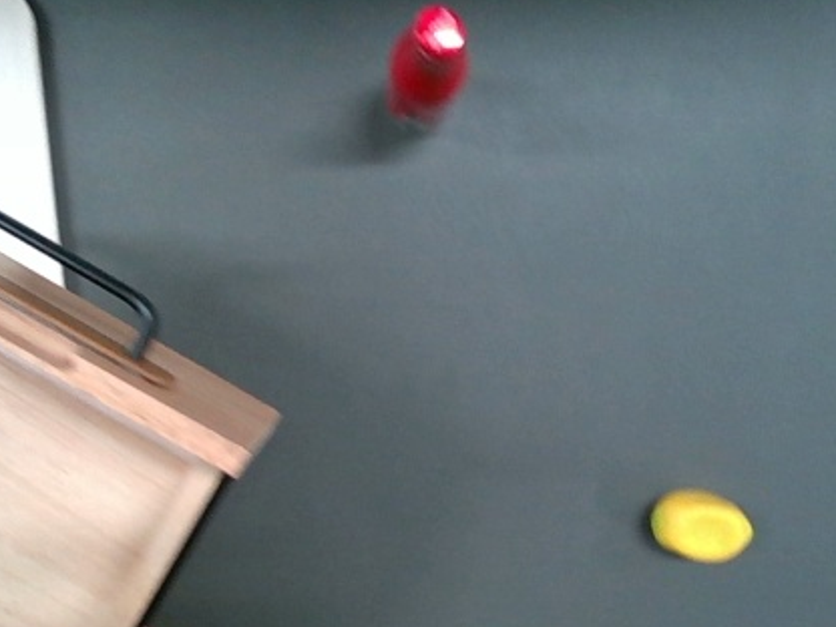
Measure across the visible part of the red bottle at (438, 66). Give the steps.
True span ≈ 4.8 cm
Opposite edges: (393, 53), (464, 75)
Span in the image = √((464 − 393)² + (75 − 53)²) = 74 px
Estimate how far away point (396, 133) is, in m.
0.63
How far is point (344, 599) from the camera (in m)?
0.70
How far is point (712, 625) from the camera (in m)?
0.71
